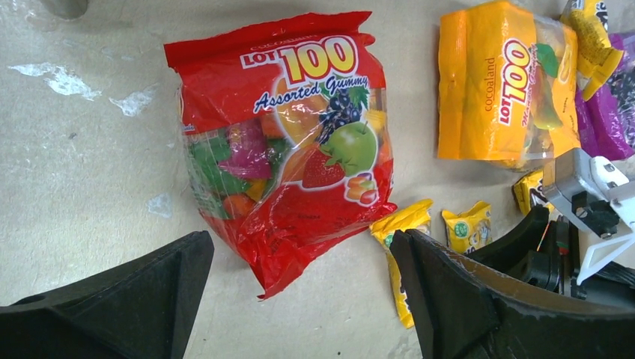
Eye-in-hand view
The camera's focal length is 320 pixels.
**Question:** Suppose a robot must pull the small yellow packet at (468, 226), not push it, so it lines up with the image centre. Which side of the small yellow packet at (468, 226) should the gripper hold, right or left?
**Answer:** left

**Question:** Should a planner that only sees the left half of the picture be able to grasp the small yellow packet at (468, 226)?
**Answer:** no

